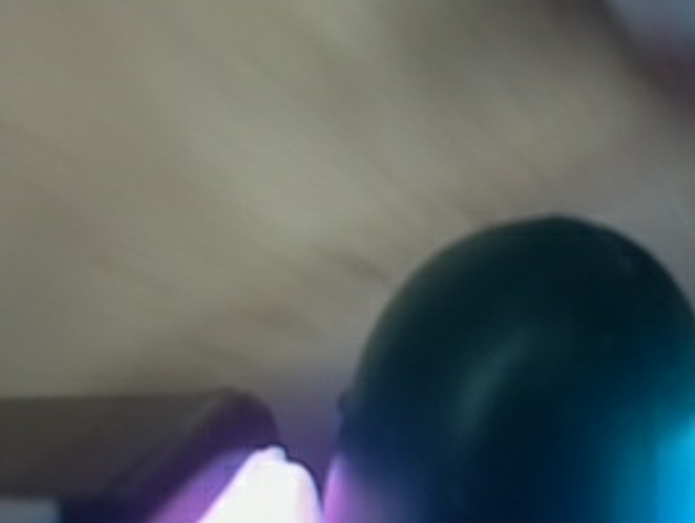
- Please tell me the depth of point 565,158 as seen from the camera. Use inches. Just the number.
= 3.2
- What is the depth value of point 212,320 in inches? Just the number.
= 3.5
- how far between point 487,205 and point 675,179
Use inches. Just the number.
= 0.7
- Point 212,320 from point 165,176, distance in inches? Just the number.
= 0.6
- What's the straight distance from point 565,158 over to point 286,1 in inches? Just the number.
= 1.2
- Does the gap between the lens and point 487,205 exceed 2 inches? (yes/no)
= yes
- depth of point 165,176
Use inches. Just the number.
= 3.5
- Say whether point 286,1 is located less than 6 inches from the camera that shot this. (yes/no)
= yes
